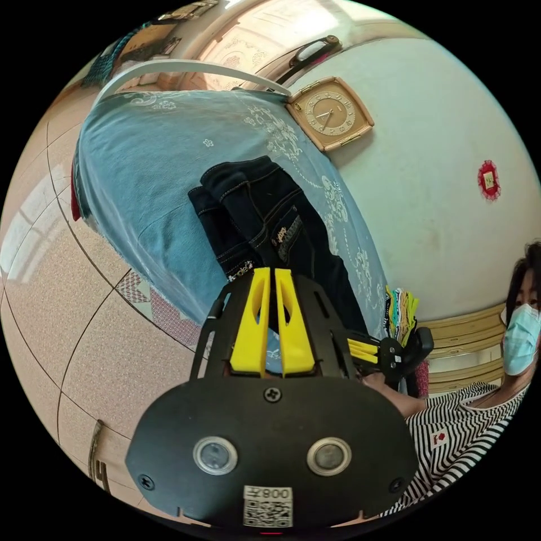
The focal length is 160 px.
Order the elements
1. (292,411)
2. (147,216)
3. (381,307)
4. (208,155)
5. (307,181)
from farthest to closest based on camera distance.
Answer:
(381,307), (307,181), (208,155), (147,216), (292,411)

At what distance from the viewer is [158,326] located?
2.388ft

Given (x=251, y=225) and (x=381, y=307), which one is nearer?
(x=251, y=225)

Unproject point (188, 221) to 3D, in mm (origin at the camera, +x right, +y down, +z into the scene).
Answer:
(-145, -93, 242)

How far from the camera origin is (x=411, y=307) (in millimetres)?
1112

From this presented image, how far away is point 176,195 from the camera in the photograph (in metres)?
0.233

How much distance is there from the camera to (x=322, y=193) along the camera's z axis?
67.3 cm

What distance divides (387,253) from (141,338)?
2037 mm

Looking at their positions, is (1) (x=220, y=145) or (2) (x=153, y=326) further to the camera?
(2) (x=153, y=326)

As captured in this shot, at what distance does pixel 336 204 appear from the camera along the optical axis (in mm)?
778

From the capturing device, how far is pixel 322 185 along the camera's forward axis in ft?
2.313

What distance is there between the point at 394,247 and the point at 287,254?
142.6 centimetres

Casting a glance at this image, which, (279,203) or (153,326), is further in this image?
(153,326)

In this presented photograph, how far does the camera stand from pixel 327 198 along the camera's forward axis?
0.702 metres

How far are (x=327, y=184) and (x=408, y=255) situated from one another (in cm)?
112.9

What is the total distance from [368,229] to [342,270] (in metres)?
0.978

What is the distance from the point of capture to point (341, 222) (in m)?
0.767

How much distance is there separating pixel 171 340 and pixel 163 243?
0.815 m

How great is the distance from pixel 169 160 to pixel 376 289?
1345 mm

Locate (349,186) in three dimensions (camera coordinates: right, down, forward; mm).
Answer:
(600, -695, 1033)

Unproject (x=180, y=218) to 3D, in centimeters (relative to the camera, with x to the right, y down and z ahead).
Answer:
(-15.9, -9.9, 23.6)

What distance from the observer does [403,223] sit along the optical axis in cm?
101.3

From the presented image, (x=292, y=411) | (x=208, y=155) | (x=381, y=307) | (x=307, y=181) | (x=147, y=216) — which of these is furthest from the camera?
(x=381, y=307)
